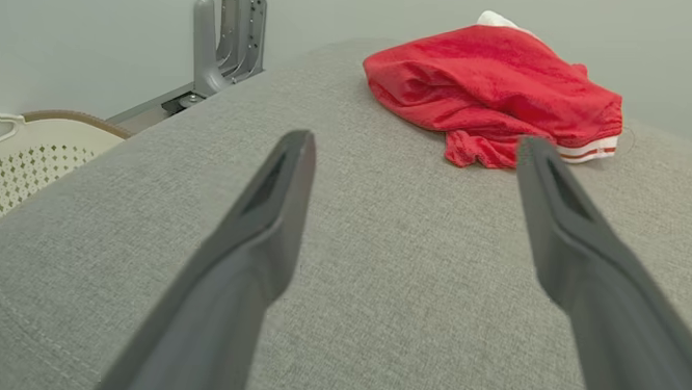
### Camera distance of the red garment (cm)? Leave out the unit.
38.3

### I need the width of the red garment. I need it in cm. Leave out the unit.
18.1

